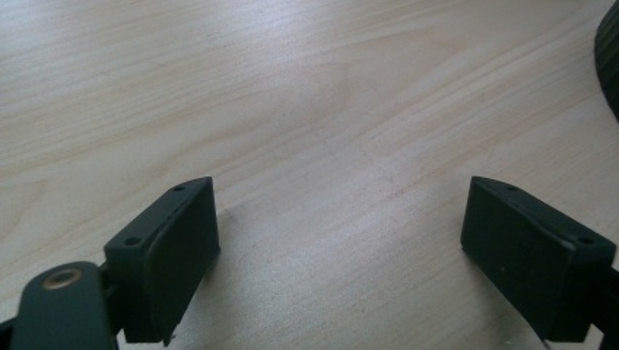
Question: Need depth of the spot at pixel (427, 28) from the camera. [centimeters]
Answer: 15.3 cm.

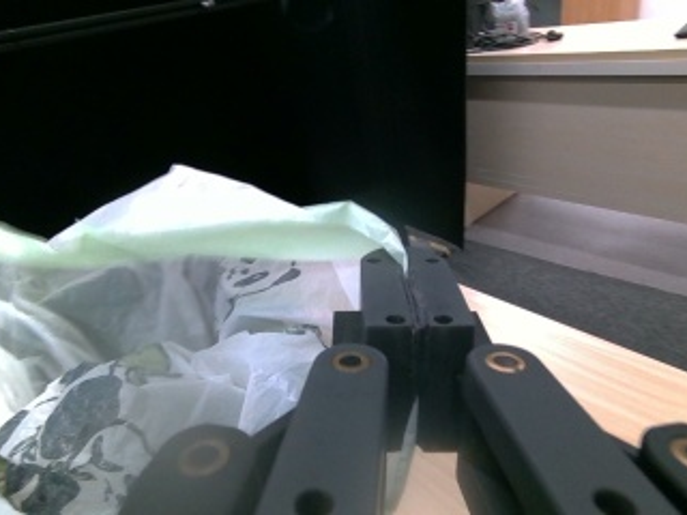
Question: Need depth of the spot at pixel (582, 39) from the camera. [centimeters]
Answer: 149.0 cm.

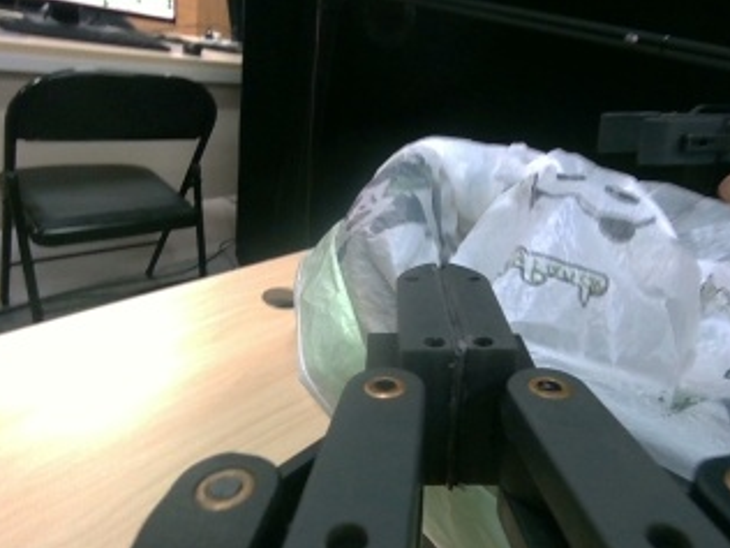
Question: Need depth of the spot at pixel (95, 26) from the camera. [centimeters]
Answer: 165.2 cm.

